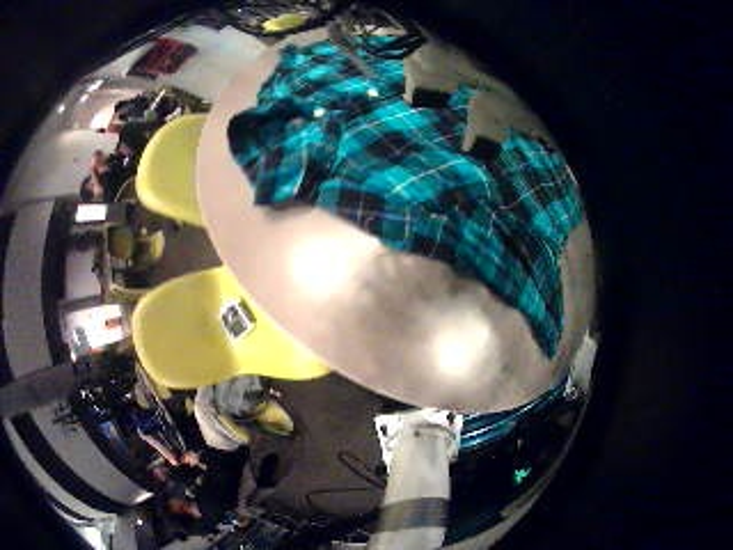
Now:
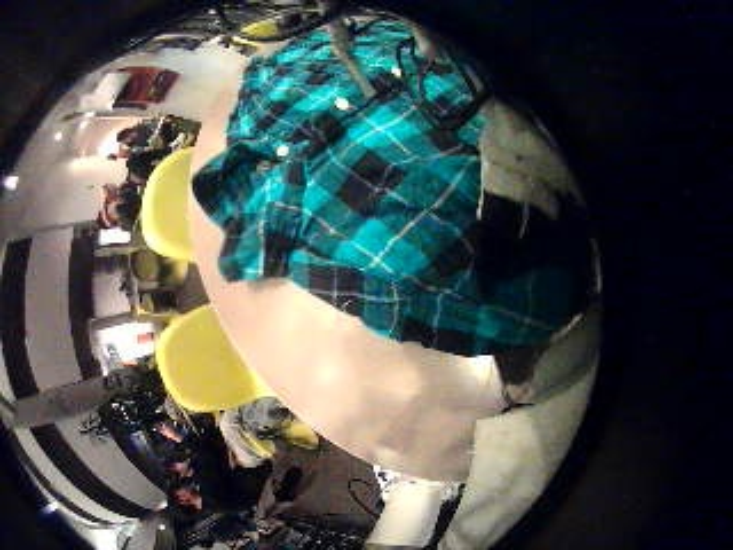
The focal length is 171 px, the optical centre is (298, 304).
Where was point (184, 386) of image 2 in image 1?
[162, 356]
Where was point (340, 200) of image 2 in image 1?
[367, 152]
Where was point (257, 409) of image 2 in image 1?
[233, 391]
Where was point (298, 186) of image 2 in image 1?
[335, 136]
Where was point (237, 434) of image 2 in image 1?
[212, 417]
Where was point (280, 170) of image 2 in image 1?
[317, 125]
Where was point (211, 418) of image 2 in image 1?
[183, 405]
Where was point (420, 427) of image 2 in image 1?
[431, 340]
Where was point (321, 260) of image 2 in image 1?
[353, 185]
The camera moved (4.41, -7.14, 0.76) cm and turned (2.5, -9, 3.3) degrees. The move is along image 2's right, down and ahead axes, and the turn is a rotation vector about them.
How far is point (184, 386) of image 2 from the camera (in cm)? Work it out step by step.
In image 1: (162, 356)
Lens distortion: too large to triangulate
Estimated depth ≈ 57.8 cm
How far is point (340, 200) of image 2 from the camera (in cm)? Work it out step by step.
In image 1: (367, 152)
Lens distortion: too large to triangulate
Estimated depth ≈ 10.0 cm
